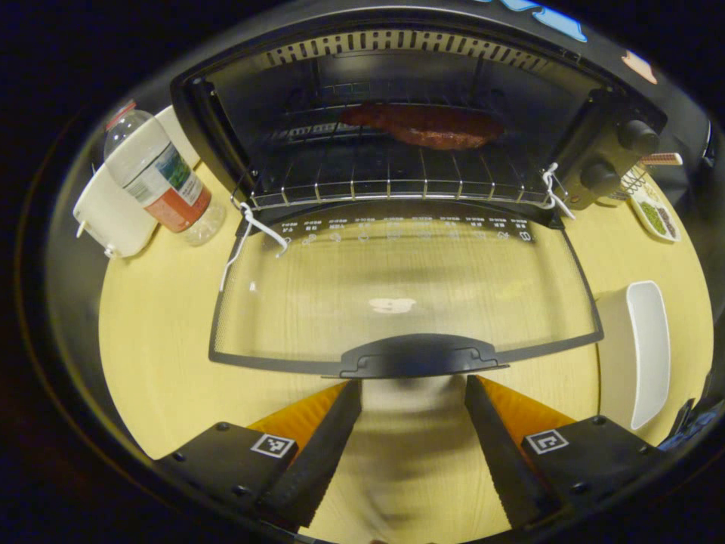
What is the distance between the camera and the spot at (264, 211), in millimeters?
178 millimeters

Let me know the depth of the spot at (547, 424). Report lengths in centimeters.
6.0 centimeters

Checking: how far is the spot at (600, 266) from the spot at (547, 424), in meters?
0.199 meters

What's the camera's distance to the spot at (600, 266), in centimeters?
15.1 centimeters

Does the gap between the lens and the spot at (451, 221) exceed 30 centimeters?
No

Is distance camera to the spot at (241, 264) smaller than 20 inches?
Yes

